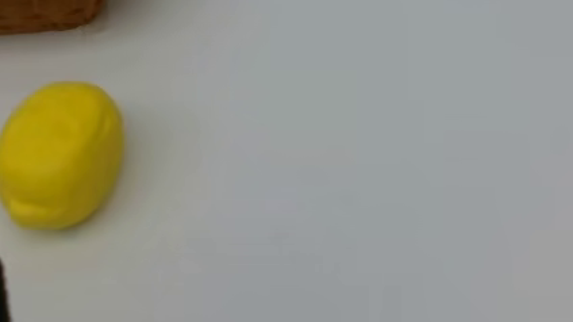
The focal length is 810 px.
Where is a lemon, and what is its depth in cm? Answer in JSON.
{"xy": [57, 154], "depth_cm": 40.2}
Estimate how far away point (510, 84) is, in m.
0.501
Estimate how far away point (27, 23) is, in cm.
52.9
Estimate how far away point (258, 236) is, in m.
0.428
